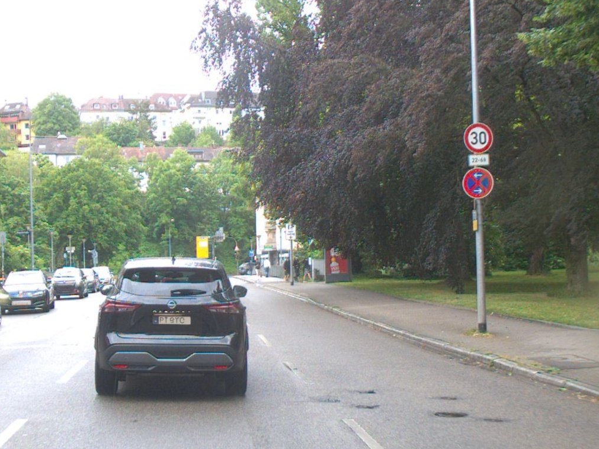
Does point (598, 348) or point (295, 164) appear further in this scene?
point (295, 164)

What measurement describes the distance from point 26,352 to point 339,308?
51.4ft

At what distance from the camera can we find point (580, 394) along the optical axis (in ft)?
38.6

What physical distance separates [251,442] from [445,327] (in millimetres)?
13768

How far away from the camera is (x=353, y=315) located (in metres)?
28.9

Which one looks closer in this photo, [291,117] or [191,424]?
[191,424]

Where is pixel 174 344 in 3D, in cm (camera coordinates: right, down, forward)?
(-138, 126, 1042)

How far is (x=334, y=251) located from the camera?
5561 cm

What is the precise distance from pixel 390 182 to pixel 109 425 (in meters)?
30.8

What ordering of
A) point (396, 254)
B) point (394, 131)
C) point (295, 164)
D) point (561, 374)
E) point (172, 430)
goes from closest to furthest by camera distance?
1. point (172, 430)
2. point (561, 374)
3. point (394, 131)
4. point (295, 164)
5. point (396, 254)

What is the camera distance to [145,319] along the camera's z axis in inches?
411

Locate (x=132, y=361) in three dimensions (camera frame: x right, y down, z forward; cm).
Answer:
(-183, 143, 1036)

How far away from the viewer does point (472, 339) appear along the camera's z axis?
1847cm

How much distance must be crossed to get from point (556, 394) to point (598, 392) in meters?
0.51

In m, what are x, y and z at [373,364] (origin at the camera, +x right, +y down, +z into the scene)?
(1.17, 2.13, 15.31)

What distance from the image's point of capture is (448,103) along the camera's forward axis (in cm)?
2909

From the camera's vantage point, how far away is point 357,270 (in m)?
61.6

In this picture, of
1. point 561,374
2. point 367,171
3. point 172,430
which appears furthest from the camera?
point 367,171

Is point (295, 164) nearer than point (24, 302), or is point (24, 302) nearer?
point (24, 302)

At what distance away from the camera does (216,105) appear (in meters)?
46.2

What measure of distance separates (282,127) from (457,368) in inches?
1219

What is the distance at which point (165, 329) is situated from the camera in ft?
34.3

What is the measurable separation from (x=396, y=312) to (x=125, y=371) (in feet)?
60.3
